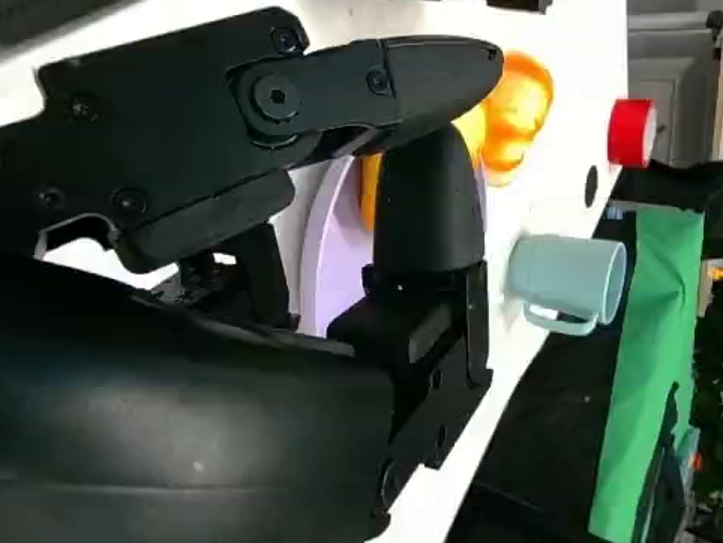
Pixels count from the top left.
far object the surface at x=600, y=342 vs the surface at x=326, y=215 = surface at x=600, y=342
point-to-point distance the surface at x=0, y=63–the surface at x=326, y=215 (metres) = 0.141
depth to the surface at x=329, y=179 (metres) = 0.285
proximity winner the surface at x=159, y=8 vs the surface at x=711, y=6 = surface at x=159, y=8
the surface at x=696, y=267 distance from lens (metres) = 1.106
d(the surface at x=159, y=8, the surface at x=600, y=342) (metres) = 1.018
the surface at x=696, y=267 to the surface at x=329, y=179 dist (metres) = 1.061
